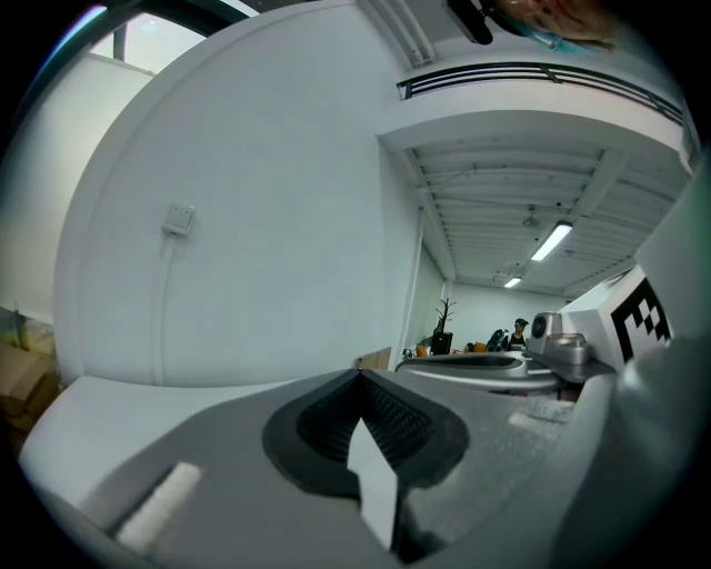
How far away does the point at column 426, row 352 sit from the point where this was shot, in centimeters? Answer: 241.0 centimeters
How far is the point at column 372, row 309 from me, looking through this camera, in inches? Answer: 48.6 inches
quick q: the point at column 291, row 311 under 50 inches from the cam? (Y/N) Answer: Y
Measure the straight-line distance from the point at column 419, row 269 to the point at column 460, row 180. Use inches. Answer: 55.0 inches
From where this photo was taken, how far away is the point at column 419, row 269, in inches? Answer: 100.0 inches
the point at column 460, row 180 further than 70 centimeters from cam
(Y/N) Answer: Y
